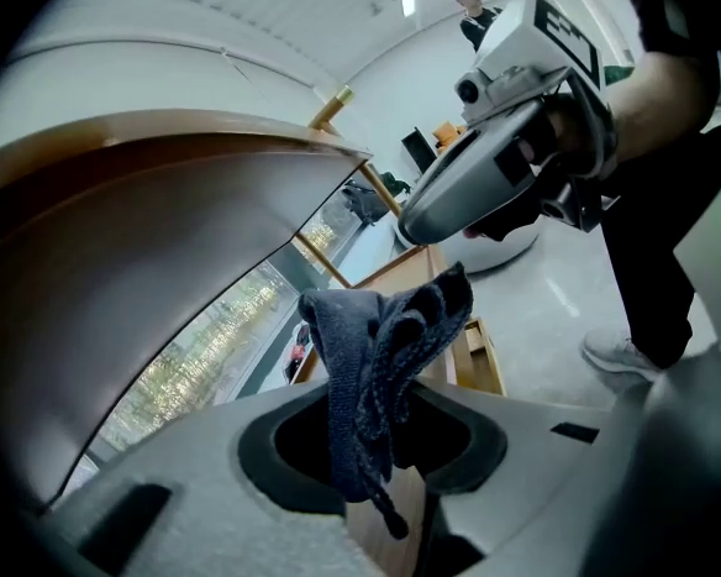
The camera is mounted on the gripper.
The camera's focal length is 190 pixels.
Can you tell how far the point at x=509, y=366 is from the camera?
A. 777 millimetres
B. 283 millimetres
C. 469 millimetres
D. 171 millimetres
C. 469 millimetres

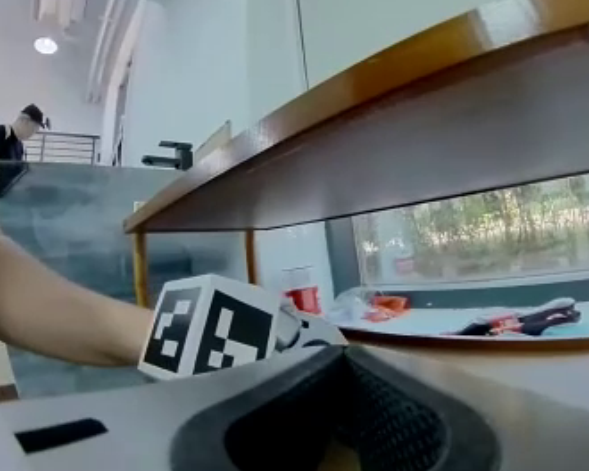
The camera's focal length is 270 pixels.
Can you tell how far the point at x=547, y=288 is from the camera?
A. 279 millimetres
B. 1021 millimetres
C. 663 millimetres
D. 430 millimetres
D. 430 millimetres

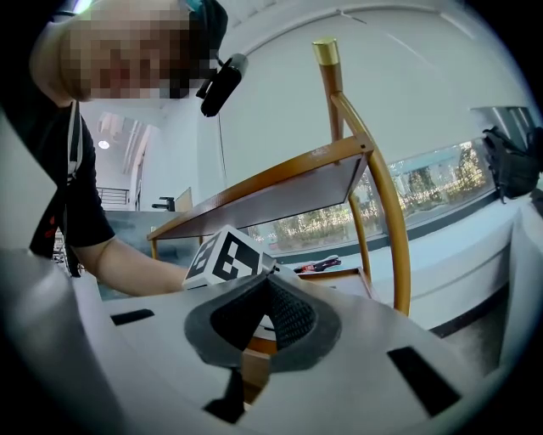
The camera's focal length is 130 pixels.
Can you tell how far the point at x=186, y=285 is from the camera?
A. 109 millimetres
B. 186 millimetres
A. 109 millimetres

